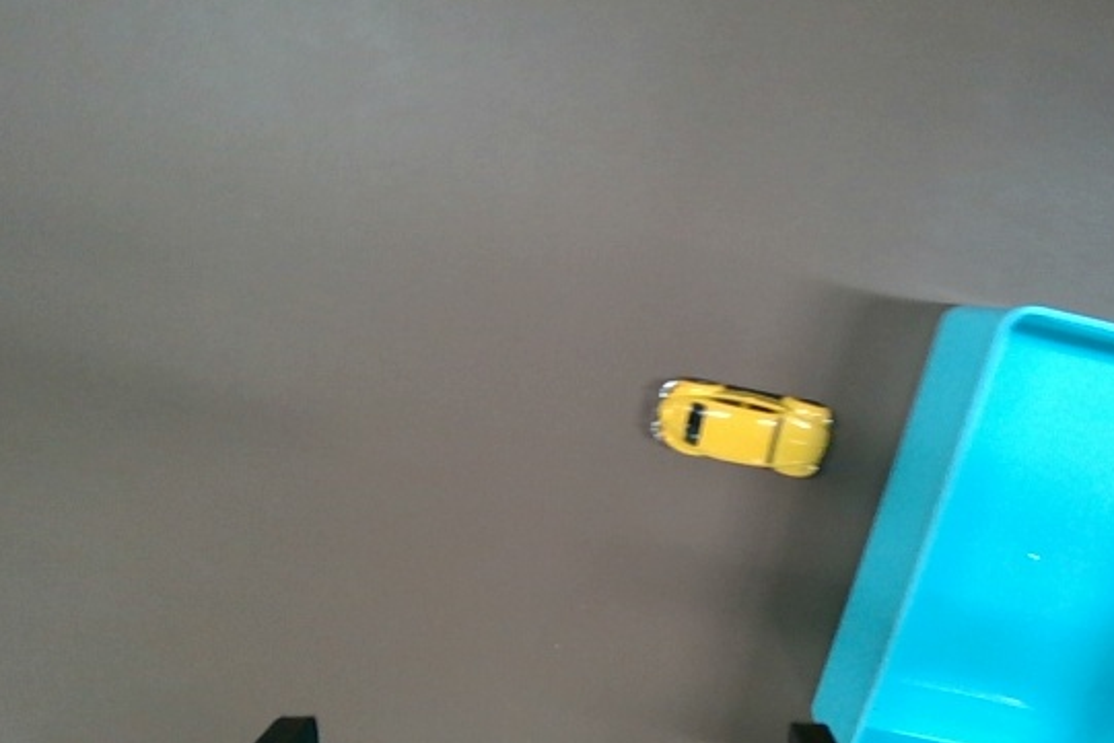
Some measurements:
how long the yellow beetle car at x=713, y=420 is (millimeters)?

107 millimeters

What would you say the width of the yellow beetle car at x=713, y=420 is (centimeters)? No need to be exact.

5 centimeters

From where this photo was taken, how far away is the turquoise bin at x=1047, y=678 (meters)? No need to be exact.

0.55 meters

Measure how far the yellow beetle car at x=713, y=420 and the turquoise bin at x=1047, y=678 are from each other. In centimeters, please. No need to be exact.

31 centimeters

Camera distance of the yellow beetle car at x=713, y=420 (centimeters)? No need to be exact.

48 centimeters

